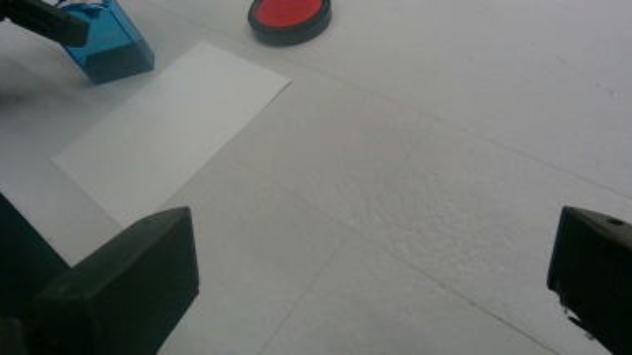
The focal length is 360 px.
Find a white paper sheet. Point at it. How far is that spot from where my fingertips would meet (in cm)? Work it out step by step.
Where the fingertips would meet: at (367, 217), depth ≈ 11.2 cm
White paper sheet: at (130, 161), depth ≈ 24.1 cm
Forward = object depth - fingertip depth = 24.1 - 11.2 = 12.9 cm
Right of the fingertips ≈ -15.1 cm
Down from the fingertips ≈ -3.0 cm
Total distance = sqrt(forward^2 + right^2 + down^2) = sqrt(12.9^2 + (-15.1)^2 + (-3.0)^2) = 20.1 cm
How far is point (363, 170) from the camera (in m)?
0.21
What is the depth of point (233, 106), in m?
0.26
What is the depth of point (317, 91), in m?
0.25
